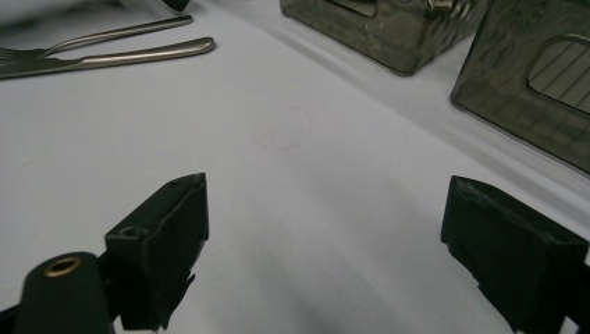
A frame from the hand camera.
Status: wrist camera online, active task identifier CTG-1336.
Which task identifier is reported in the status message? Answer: The reported task identifier is CTG-1336.
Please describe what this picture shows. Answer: The picture shows two dark gripper fingers held open above a white surface, with metal cutlery at the upper left and translucent grey containers at the upper right.
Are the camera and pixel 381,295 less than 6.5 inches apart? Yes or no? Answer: yes
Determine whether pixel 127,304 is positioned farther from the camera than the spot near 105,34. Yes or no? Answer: no
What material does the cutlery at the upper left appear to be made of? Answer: Shiny, silver-coloured metal.
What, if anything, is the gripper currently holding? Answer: The gripper is not holding anything.
